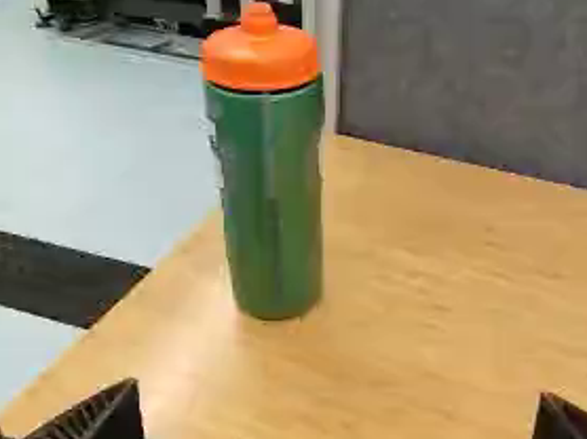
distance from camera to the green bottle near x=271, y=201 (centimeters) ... 33.1
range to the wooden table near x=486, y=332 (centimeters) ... 41.2
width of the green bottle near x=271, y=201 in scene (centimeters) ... 6.5
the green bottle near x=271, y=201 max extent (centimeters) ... 22.3
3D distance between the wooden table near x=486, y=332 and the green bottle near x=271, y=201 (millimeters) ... 207
